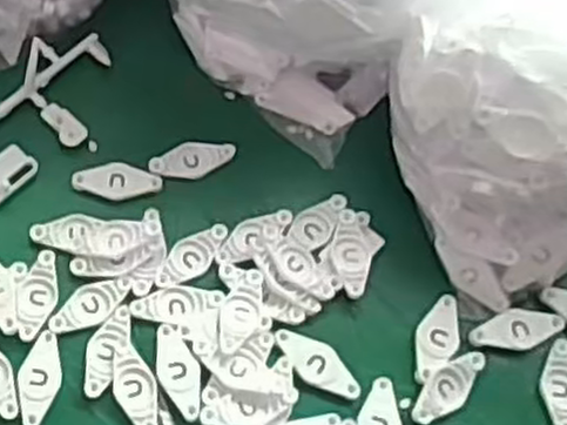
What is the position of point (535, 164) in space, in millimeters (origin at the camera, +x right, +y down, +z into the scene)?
(130, -26, 493)

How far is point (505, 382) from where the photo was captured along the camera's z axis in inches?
20.72

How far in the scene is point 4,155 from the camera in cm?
52.0

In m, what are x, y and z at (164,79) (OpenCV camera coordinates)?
(-0.078, -0.088, 0.571)

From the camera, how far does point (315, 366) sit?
503mm

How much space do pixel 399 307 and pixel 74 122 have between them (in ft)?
0.75

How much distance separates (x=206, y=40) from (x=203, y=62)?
17mm

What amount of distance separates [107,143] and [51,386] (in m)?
0.16

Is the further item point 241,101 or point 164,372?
point 241,101

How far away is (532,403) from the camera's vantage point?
0.53m

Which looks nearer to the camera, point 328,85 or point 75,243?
point 75,243

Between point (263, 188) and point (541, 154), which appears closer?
point (541, 154)

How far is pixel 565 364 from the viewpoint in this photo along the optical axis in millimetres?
534

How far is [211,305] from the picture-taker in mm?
505

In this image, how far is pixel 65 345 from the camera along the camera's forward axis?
0.48 meters

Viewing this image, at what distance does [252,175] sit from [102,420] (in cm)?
17.7

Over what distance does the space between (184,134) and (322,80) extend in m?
0.10

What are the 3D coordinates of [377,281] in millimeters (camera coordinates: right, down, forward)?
(53, 40, 539)

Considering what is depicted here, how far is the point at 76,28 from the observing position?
0.57 metres

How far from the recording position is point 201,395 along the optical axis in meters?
0.48
